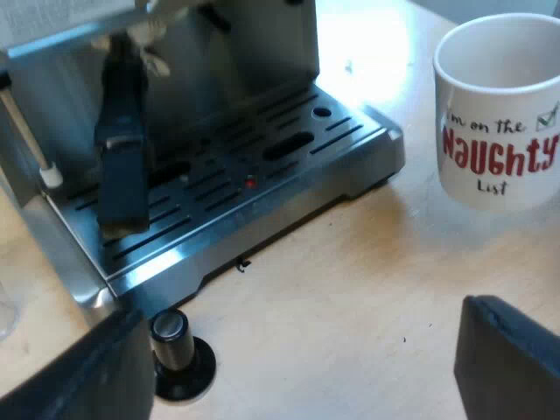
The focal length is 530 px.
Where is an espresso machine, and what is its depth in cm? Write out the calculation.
Position in the image: (173, 137)
Edge pixels: (19, 208), (316, 28)
Size in the image = √((316 − 19)² + (208 − 28)²) = 347 px
Real size ≈ 31.2 cm
Distance = focal length × real size / size in the image = 530 × 31.2 / 347 = 47.7 cm
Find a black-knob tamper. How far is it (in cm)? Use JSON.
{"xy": [184, 358], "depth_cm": 34.9}
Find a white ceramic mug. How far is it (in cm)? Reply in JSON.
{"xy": [496, 65], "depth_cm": 37.0}
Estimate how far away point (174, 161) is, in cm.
45.6
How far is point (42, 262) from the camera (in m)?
0.45
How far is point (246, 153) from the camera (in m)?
0.46
